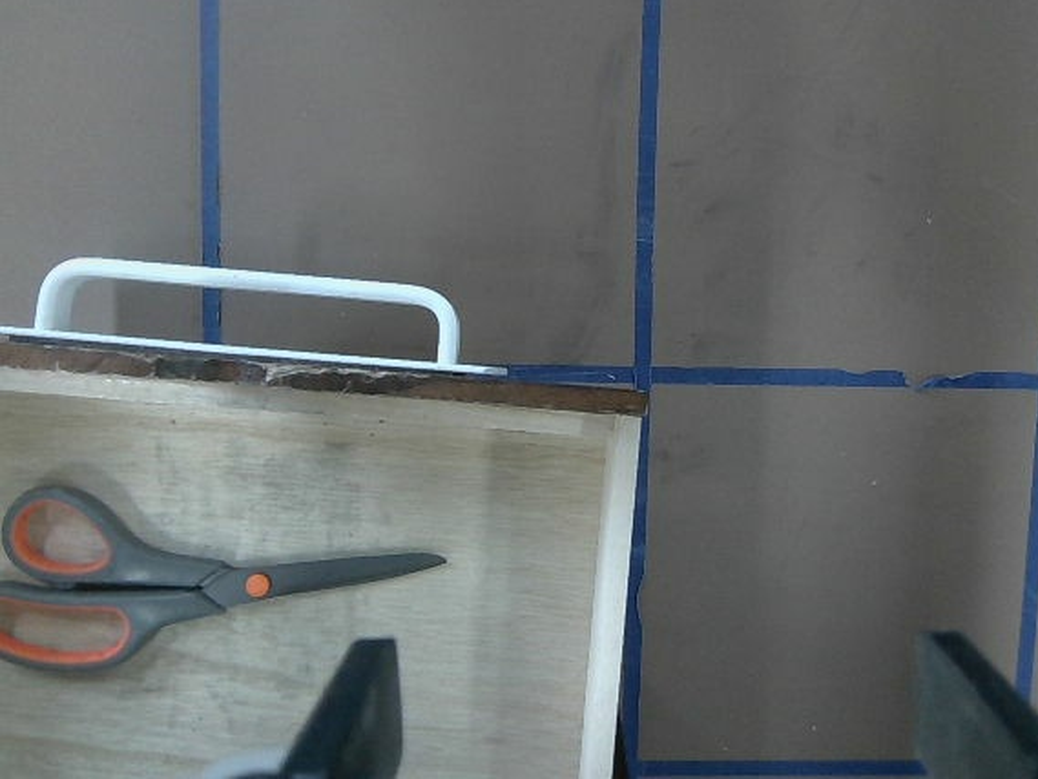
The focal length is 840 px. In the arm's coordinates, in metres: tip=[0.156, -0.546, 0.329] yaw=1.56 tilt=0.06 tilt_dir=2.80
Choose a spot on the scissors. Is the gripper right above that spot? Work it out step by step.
Scissors: pixel (115, 588)
Going straight down, the gripper lands at: (610, 473)
Offset right in the image ≈ -0.211 m
Offset up in the image ≈ -0.051 m
Image right, in the arm's axes = (cos(yaw), sin(yaw)) = (cos(1.56), sin(1.56)) = (0.011, 1.000)
Image up, in the arm's axes = (-sin(yaw), cos(yaw)) = (-1.000, 0.011)
Move = offset right × image right + offset up × image up = -0.211 × (0.011, 1.000) + (-0.051) × (-1.000, 0.011) = (0.049, -0.212) m
New position = tip + move = (0.156, -0.546) + (0.049, -0.212) = (0.205, -0.758) m
Length of the move = √(0.049² + (-0.212)²) = 0.218 m
Lined up (within 0.02 m)? 0.218 ≥ 0.02, so no
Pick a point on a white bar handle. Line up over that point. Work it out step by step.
White bar handle: pixel (70, 276)
Going straight down, the gripper lands at: (610, 473)
Offset right in the image ≈ -0.213 m
Offset up in the image ≈ 0.082 m
Image right, in the arm's axes = (cos(yaw), sin(yaw)) = (cos(1.56), sin(1.56)) = (0.011, 1.000)
Image up, in the arm's axes = (-sin(yaw), cos(yaw)) = (-1.000, 0.011)
Move = offset right × image right + offset up × image up = -0.213 × (0.011, 1.000) + 0.082 × (-1.000, 0.011) = (-0.084, -0.212) m
New position = tip + move = (0.156, -0.546) + (-0.084, -0.212) = (0.072, -0.758) m
Length of the move = √((-0.084)² + (-0.212)²) = 0.228 m
Lined up before moving (within 0.02 m)? 0.228 ≥ 0.02, so no
